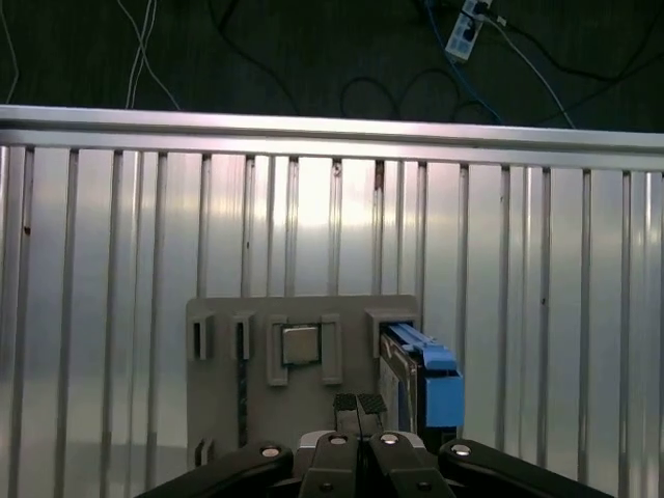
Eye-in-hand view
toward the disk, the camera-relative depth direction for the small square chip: closer
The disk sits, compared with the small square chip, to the right in the photo.
